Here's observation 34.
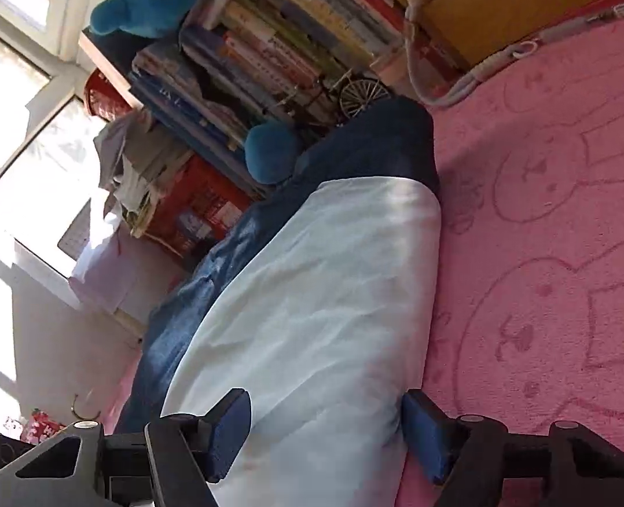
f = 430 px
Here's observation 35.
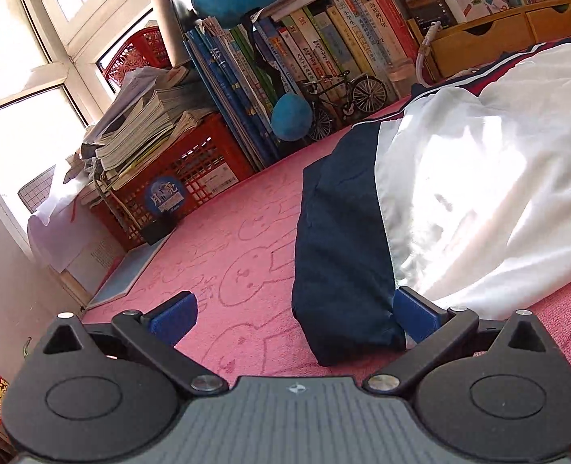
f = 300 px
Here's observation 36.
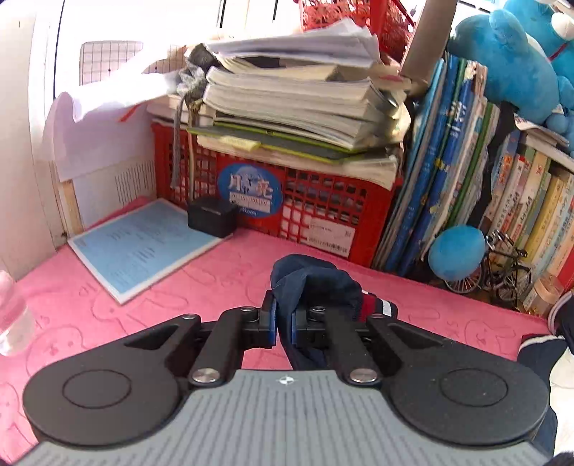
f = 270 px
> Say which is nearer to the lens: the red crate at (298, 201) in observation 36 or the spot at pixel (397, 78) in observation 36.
the spot at pixel (397, 78) in observation 36
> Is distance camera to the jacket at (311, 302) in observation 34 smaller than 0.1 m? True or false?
false
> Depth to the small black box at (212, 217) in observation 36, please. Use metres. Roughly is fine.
~0.34 m
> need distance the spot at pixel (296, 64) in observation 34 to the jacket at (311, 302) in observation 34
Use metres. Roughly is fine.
~0.38 m
